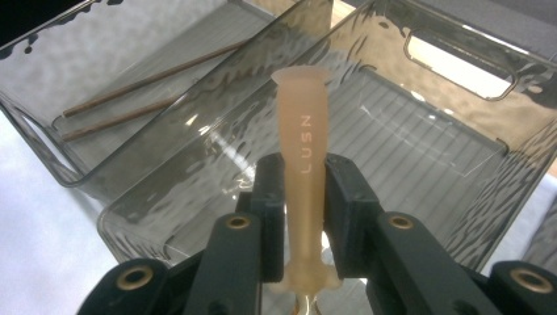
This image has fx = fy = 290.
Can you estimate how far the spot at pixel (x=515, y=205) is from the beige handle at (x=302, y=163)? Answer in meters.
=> 0.125 m
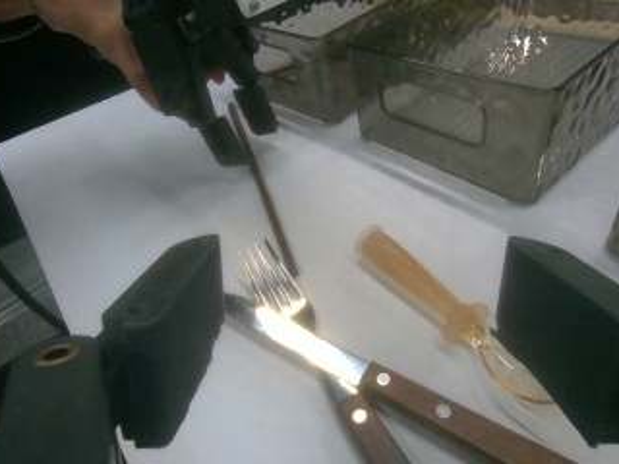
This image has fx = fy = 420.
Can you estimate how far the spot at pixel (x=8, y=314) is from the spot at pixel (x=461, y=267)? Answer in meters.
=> 1.395 m
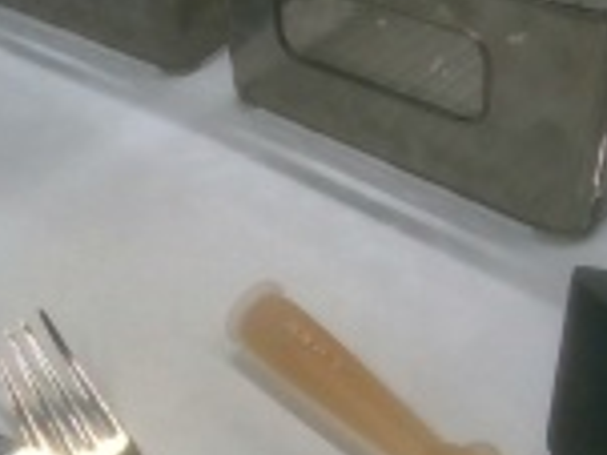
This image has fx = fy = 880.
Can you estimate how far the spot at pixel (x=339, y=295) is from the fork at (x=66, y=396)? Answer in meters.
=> 0.087 m
